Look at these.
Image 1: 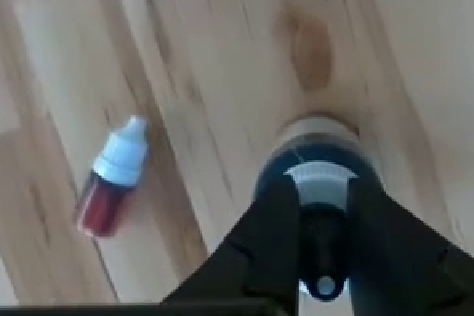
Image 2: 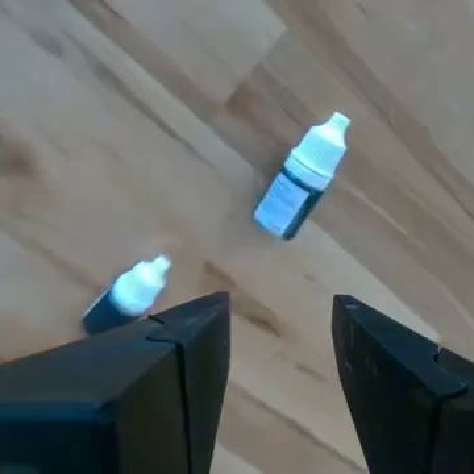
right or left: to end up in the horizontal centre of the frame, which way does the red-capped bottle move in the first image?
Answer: Right.
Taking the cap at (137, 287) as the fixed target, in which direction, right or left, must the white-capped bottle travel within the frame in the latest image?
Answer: Left.
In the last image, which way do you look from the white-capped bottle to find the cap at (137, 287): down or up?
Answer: Down.
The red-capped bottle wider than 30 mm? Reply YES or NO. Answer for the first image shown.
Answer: NO.
